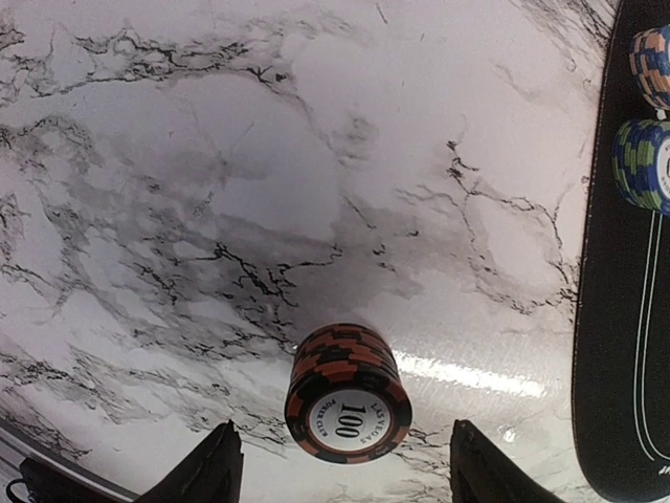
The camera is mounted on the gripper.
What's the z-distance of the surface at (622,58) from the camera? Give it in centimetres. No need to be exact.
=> 11 cm.
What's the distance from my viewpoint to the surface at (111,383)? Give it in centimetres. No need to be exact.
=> 14 cm.
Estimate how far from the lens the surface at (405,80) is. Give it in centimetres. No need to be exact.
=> 11 cm.
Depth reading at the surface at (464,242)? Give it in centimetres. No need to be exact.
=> 13 cm.
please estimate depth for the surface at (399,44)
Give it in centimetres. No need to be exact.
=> 11 cm.
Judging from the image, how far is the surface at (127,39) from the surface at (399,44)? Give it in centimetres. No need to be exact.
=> 11 cm.
